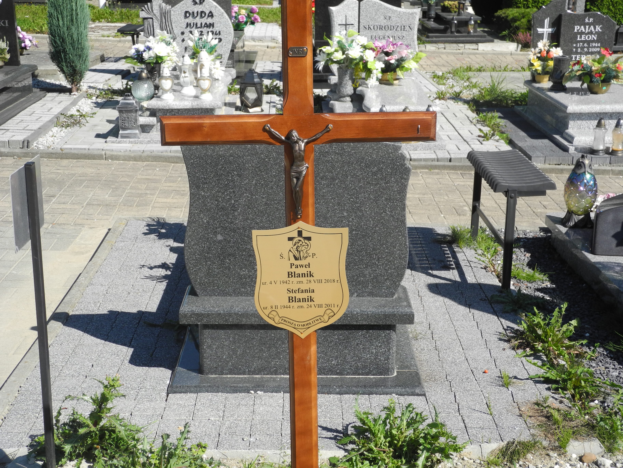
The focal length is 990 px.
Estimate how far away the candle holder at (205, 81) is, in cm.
787.0
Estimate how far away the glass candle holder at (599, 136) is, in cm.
747.0
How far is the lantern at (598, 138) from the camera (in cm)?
747.0
